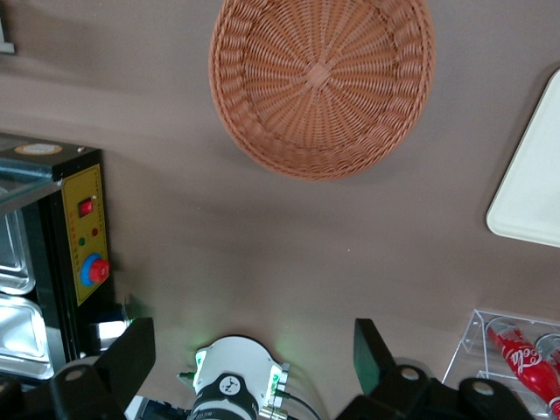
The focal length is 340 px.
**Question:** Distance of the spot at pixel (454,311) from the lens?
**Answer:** Roughly 0.630 m.

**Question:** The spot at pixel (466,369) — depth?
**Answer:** Roughly 0.680 m.

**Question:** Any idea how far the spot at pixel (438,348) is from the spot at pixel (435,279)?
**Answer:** Roughly 0.164 m.

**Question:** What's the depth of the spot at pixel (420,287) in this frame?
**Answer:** Roughly 0.618 m.

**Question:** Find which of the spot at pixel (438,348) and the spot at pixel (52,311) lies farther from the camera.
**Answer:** The spot at pixel (438,348).

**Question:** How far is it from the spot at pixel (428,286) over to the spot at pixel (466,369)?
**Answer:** Roughly 0.221 m.

